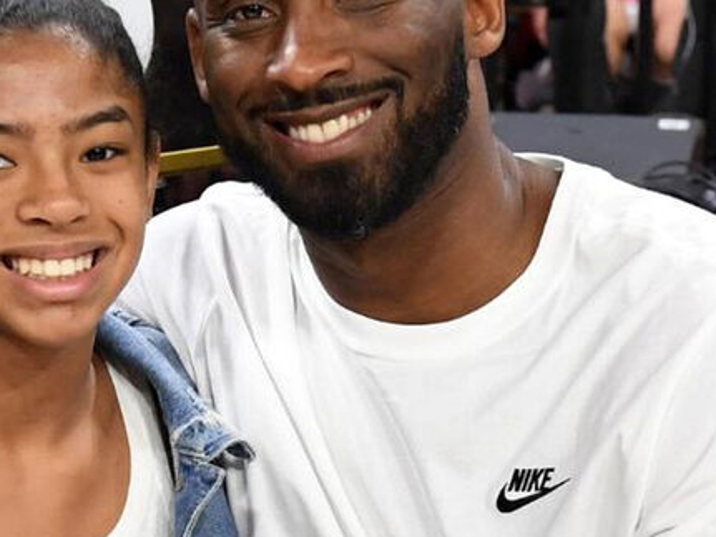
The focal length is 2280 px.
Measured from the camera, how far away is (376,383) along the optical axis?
2466 millimetres

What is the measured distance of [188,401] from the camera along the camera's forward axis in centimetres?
245

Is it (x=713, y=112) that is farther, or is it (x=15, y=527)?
(x=713, y=112)

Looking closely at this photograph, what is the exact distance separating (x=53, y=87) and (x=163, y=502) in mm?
477

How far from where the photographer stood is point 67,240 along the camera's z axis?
2259 millimetres

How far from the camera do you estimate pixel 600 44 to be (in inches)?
234

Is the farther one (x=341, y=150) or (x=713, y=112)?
(x=713, y=112)

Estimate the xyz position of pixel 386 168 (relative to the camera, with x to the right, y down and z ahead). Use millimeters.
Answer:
(30, -107, 2460)

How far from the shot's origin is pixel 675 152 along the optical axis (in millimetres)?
4846

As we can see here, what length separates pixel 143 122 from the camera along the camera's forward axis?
2.37 metres

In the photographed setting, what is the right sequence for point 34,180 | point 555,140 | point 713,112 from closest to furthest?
point 34,180 → point 555,140 → point 713,112

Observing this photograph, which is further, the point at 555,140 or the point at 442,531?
the point at 555,140

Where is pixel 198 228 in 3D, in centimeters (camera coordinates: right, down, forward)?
(-19, -5, 273)

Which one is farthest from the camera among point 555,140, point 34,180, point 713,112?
point 713,112

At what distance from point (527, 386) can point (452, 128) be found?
1.00ft

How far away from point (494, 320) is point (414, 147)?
21 centimetres

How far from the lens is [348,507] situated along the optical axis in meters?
2.43

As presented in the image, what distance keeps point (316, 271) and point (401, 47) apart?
0.30 m

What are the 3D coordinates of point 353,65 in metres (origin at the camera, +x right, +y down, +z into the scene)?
(-0.01, -0.22, 2.42)

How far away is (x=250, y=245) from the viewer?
2688mm

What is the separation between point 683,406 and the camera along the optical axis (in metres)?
2.31

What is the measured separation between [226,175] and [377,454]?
2.55 metres

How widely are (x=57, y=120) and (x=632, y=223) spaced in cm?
64
